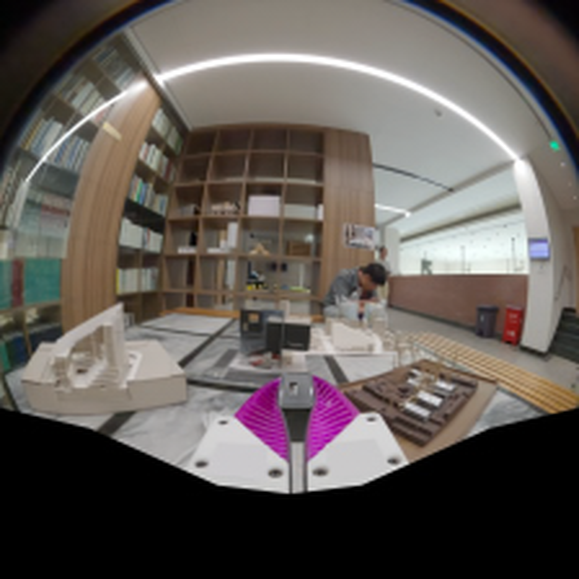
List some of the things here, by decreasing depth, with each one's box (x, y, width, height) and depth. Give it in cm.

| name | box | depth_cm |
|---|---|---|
| white box | [248, 196, 31, 21] | 297.9 |
| wooden bookshelf | [163, 124, 212, 191] | 285.5 |
| wooden bookshelf | [116, 101, 73, 222] | 217.6 |
| white architectural model | [331, 321, 44, 31] | 116.8 |
| black box | [266, 315, 44, 39] | 77.5 |
| brown architectural model | [341, 359, 137, 88] | 48.4 |

